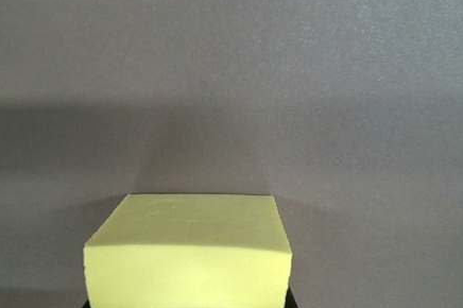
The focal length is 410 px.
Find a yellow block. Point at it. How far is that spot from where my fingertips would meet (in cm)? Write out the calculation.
Where the fingertips would meet: at (194, 291), depth: about 16.4 cm
Yellow block: at (187, 272), depth: about 11.9 cm
Ahead = object depth - fingertip depth = 11.9 - 16.4 = -4.5 cm
Right of the fingertips: about 0.1 cm
Down from the fingertips: about -2.2 cm
Straight-line distance = sqrt(ahead^2 + right^2 + down^2) = sqrt((-4.5)^2 + 0.1^2 + (-2.2)^2) = 5.0 cm
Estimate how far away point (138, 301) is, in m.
0.12
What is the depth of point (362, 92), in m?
0.17
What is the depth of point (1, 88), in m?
0.17
